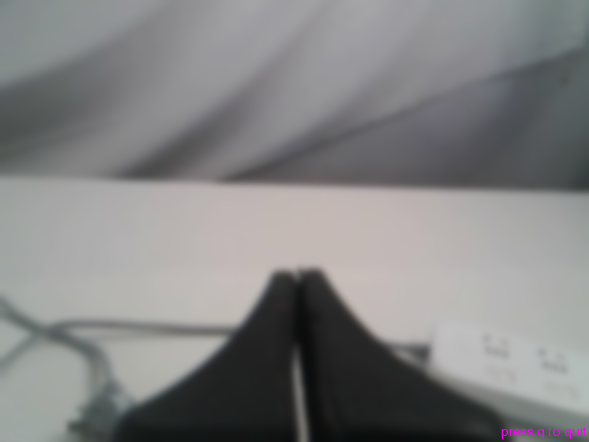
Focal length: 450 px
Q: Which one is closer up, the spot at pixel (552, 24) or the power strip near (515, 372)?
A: The power strip near (515, 372)
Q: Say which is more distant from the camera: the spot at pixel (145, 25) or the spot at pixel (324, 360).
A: The spot at pixel (145, 25)
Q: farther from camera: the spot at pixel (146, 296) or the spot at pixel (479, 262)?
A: The spot at pixel (479, 262)
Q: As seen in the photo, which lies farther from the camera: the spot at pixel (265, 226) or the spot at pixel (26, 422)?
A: The spot at pixel (265, 226)
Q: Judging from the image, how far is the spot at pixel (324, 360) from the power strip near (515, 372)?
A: ~0.330 m
